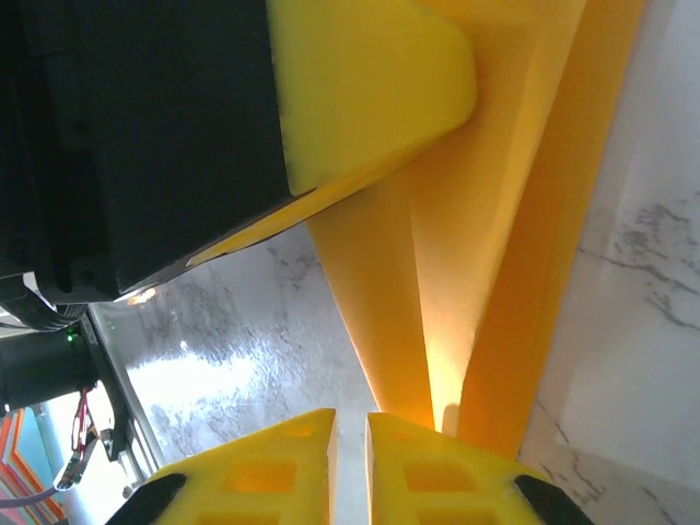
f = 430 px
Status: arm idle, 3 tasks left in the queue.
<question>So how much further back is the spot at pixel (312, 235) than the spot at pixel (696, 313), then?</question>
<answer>6.2cm</answer>
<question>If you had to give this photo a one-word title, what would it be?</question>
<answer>Gripper</answer>
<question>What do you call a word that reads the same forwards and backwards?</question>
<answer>It is called a palindrome.</answer>
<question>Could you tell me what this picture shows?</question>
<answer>A close-up view from a gripper shows an angled orange-yellow object and a black and yellow piece over a shiny, grey-veined marble-look surface, with some wires and a dark device off to the left.</answer>
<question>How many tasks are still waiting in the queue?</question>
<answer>3 tasks</answer>
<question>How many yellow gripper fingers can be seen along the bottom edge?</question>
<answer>There are two yellow gripper fingers.</answer>
